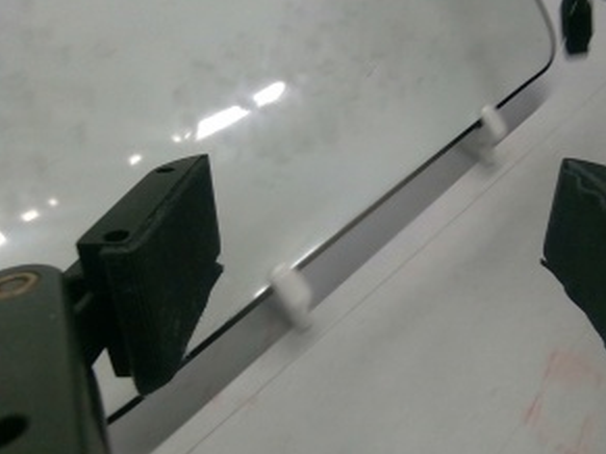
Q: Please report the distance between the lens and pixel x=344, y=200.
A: 0.227m
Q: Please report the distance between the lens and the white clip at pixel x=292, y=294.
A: 0.203m
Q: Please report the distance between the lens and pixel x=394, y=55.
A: 0.251m
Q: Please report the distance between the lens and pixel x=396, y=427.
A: 0.195m
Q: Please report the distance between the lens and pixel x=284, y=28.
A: 0.224m
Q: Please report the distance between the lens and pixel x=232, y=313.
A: 0.197m
